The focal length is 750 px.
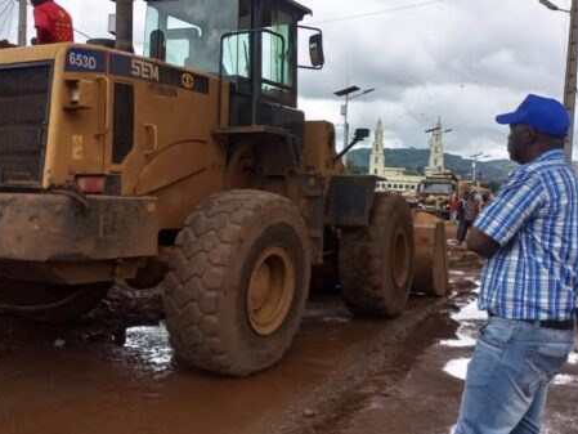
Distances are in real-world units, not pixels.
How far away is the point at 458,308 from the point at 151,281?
4.58m

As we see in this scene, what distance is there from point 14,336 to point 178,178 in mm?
2076

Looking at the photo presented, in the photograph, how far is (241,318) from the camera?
200 inches

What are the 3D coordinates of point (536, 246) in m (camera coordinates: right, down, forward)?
(0.93, 0.11, 2.85)

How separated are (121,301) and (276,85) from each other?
121 inches

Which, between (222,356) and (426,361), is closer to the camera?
(222,356)

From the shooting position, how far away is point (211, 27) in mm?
6335

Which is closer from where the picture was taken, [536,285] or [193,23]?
[536,285]

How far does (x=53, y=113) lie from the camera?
16.0 ft

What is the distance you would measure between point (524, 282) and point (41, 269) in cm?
288

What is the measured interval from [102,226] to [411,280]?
471cm

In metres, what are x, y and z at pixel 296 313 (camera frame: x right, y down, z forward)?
(0.06, 0.75, 5.85)

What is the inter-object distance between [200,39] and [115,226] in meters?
2.41

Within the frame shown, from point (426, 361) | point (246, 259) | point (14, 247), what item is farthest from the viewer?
point (426, 361)

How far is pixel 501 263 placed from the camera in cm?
291

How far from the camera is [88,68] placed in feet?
16.3

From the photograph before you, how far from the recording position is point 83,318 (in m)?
7.25

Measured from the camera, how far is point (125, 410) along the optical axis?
4.61 meters

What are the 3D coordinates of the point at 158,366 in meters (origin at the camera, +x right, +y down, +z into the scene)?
(-0.99, 1.13, 5.66)

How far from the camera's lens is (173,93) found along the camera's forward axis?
18.4 feet

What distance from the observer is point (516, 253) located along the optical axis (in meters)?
2.88

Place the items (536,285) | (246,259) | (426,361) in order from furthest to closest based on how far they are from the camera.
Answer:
(426,361), (246,259), (536,285)
